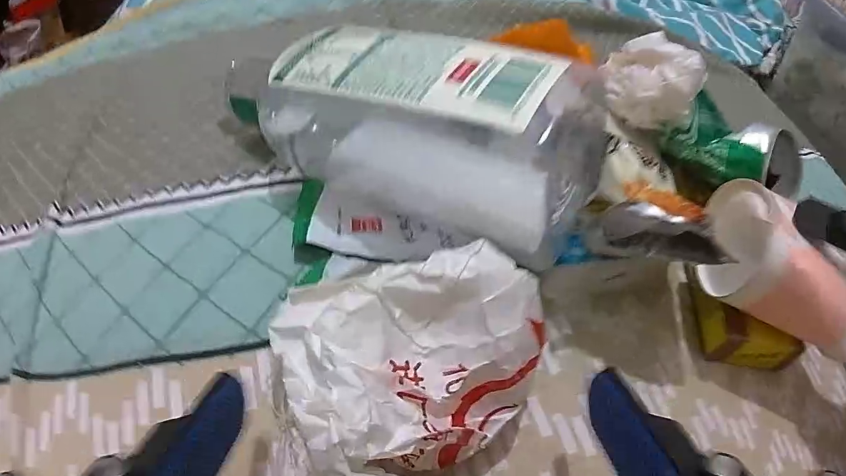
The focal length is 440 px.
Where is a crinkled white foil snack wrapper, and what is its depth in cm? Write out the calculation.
Position in the image: (405, 364)
Opposite edges: (377, 268), (430, 469)
Size in pixels = sqrt((430 - 377)**2 + (469 - 268)**2) = 208 px
Physical size ~ 5.3 cm
Distance = focal length * physical size / size in pixels = 440 * 5.3 / 208 = 11.2 cm
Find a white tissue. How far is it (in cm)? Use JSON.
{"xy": [655, 76], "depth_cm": 19.2}
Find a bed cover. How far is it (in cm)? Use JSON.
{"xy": [100, 141], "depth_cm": 21.6}
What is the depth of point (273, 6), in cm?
35.3
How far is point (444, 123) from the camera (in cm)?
12.7
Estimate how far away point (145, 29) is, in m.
0.33
